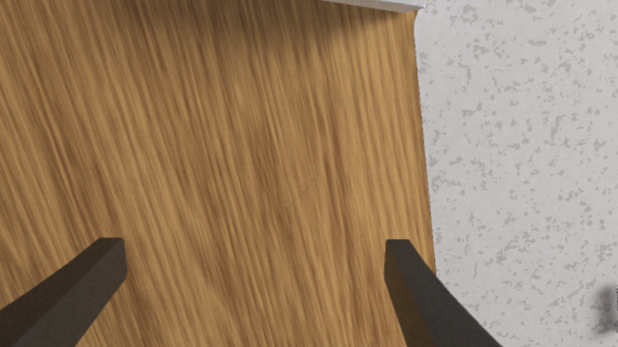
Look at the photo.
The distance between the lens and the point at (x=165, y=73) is 190 mm.
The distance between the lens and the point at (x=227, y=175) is 202 mm.
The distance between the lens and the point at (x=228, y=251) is 212 mm.
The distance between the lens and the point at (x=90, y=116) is 194 mm.
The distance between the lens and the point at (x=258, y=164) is 201 mm.
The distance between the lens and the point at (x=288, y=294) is 218 mm.
